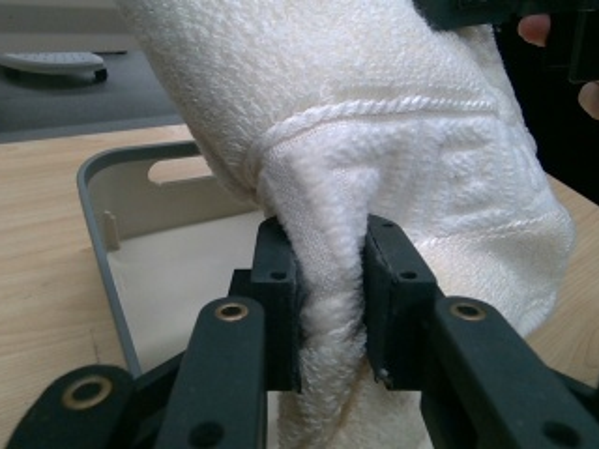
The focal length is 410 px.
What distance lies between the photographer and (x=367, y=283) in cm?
9.0

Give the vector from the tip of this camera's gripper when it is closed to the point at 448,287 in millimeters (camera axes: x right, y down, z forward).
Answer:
(35, 11, 1)

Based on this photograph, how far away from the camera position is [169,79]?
3.65 inches

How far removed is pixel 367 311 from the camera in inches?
3.53

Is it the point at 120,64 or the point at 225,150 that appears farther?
the point at 120,64

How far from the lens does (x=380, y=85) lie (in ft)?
0.336

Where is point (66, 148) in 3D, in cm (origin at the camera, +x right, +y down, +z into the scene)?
(-25.5, -8.3, 43.0)

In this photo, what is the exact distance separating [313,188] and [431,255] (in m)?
0.049

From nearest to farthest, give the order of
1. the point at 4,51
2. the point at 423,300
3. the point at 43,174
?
the point at 423,300, the point at 43,174, the point at 4,51

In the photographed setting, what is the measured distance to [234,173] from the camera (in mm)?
96

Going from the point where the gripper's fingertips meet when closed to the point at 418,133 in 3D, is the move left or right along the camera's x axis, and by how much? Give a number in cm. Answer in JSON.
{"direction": "right", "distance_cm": 2.6}

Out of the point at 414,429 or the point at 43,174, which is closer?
the point at 414,429

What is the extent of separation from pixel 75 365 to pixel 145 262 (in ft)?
0.314

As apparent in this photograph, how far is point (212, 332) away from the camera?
0.064 metres

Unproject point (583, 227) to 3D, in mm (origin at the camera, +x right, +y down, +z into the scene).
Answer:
(364, 4, 532)

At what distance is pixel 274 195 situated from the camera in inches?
3.57

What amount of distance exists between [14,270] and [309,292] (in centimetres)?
31.3

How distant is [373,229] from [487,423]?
50 millimetres

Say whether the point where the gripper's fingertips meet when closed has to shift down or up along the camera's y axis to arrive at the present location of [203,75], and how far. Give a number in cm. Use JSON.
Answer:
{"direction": "up", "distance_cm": 3.9}

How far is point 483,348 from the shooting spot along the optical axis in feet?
0.203

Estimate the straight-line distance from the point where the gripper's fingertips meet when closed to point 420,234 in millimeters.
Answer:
30

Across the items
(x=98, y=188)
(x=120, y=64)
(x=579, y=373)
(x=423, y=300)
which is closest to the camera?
(x=423, y=300)

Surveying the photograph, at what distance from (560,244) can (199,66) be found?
132 millimetres

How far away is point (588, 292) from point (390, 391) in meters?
0.445

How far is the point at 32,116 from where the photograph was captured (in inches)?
55.42

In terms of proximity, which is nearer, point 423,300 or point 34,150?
point 423,300

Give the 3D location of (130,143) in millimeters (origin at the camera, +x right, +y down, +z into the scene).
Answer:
(-197, -95, 462)
